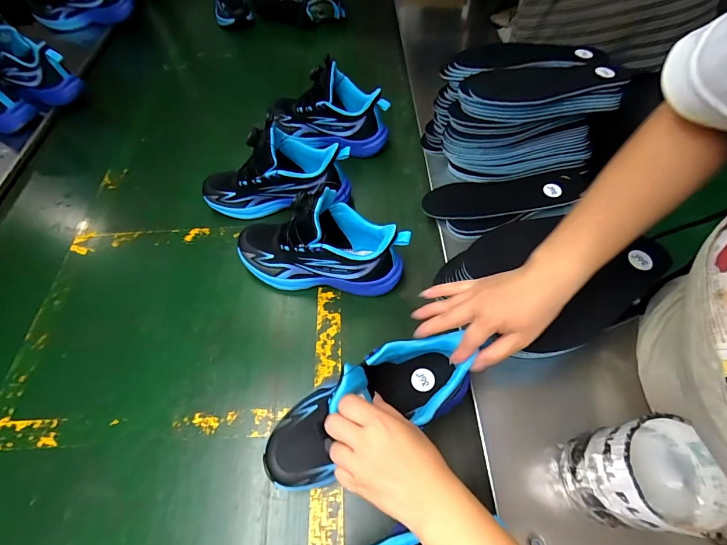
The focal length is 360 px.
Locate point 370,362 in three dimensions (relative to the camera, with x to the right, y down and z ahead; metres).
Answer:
(0.007, 0.092, 0.373)

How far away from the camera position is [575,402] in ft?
1.510

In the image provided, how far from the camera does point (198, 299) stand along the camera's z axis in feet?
1.763

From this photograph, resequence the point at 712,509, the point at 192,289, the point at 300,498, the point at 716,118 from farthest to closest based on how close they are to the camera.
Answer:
the point at 192,289, the point at 300,498, the point at 712,509, the point at 716,118

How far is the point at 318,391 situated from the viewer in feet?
1.357

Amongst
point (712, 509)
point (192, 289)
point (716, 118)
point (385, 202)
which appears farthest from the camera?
point (385, 202)

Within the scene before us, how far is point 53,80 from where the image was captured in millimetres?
736

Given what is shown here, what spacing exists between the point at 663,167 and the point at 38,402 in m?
0.723

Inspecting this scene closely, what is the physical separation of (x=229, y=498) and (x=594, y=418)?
44.4 cm

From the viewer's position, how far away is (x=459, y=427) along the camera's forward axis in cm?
41.7

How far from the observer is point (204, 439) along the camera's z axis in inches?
17.08

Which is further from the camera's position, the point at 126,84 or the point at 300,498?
the point at 126,84

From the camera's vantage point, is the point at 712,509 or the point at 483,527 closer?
the point at 483,527

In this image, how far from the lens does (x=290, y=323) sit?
0.525m

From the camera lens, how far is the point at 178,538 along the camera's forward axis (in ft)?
1.252

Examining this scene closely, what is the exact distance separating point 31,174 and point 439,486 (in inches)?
34.86

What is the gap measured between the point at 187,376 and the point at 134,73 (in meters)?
0.895

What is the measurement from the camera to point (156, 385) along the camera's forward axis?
473 mm

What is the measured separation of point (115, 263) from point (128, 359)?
0.584 ft

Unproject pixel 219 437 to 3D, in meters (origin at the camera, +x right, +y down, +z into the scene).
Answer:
(-0.172, 0.197, 0.435)

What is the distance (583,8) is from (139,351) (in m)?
0.919

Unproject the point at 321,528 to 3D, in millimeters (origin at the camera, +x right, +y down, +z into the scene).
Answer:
(-44, 270, 382)

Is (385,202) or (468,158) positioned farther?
(385,202)
